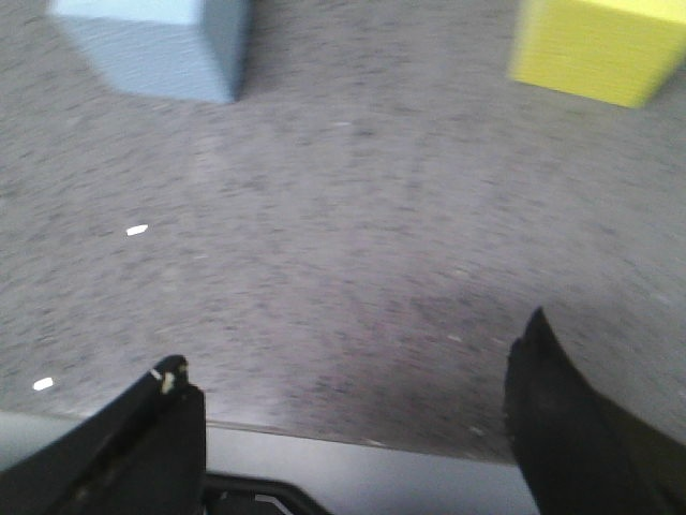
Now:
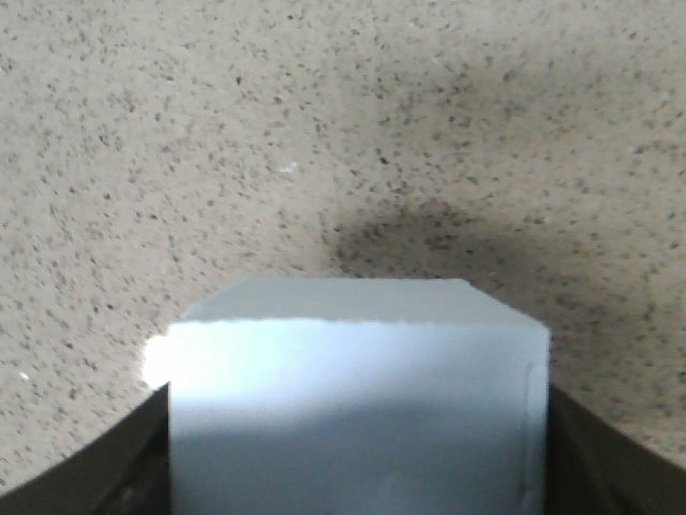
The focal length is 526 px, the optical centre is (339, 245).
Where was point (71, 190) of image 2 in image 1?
out of view
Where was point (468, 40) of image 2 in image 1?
out of view
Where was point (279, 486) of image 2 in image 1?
out of view
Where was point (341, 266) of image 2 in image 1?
out of view
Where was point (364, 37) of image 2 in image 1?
out of view
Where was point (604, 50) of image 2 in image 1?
out of view
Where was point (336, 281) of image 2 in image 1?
out of view
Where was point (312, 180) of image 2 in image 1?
out of view
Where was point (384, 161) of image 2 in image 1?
out of view
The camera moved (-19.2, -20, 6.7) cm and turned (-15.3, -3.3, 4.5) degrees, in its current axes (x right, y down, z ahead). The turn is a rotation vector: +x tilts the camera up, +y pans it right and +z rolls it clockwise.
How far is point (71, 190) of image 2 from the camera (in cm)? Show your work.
Same point in image 1: out of view, so can't triangulate
Depth ≈ 20.1 cm
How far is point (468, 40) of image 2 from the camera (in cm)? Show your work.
Same point in image 1: out of view, so can't triangulate
Depth ≈ 18.9 cm
